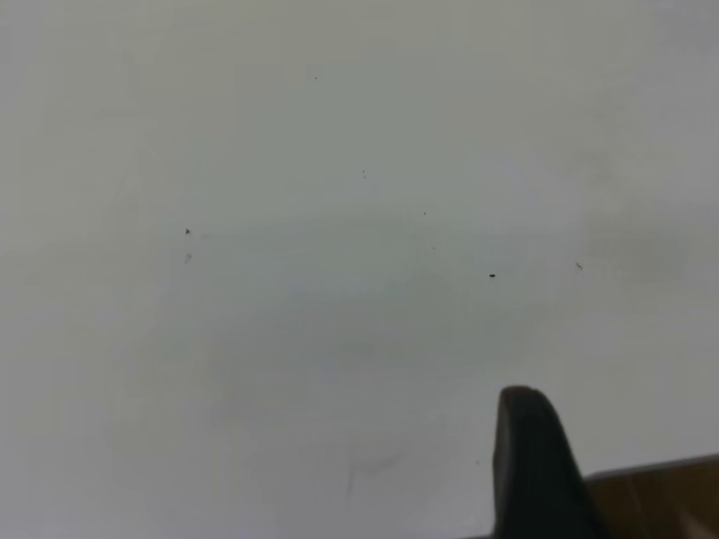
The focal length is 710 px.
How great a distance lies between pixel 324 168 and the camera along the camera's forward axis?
20.37 inches

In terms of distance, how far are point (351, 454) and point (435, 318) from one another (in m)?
0.10

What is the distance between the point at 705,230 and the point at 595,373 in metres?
0.13

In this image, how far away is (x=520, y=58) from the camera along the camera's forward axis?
0.55 m

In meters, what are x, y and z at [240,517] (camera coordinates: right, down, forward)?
(-0.069, 0.144, 0.413)

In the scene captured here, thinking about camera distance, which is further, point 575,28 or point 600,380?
point 575,28

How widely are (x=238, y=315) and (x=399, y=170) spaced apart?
15.6 cm

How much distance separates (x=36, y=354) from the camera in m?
0.46

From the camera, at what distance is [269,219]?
1.642 feet

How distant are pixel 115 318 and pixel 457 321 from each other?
8.84 inches

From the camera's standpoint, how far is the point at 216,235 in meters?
0.50

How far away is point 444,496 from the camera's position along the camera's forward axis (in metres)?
0.41

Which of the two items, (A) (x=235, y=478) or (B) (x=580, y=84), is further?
(B) (x=580, y=84)

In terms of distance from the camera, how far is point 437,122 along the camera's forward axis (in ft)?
1.74

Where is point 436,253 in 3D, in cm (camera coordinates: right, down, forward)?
(5.3, -1.1, 48.2)

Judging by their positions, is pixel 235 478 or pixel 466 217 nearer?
pixel 235 478

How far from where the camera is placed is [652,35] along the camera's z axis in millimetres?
558

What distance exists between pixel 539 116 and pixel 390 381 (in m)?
0.23

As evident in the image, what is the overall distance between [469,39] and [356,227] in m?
0.19

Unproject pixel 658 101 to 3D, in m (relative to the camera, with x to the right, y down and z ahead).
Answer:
(0.221, -0.125, 0.529)

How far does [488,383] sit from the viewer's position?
0.44 m
